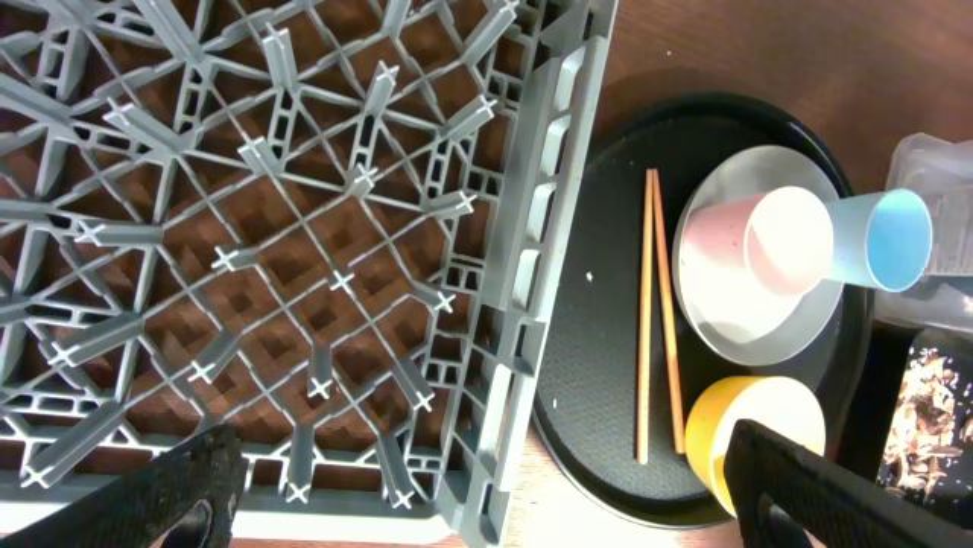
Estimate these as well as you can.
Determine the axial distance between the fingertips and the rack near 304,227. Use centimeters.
Roughly 22.5 cm.

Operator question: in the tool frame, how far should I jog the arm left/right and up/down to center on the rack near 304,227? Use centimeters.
The in-plane displacement from the gripper axis to the rack near 304,227 amounts to 11.6 cm to the left and 3.8 cm down.

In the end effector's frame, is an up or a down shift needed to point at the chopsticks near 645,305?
To aim directly at the chopsticks near 645,305, the end effector must shift, in its own frame, down.

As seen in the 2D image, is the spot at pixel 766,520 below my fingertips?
Yes.

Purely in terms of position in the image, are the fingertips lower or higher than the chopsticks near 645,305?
The fingertips are lower in the image.

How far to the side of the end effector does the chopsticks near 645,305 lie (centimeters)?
About 12.8 cm to the right, I think.

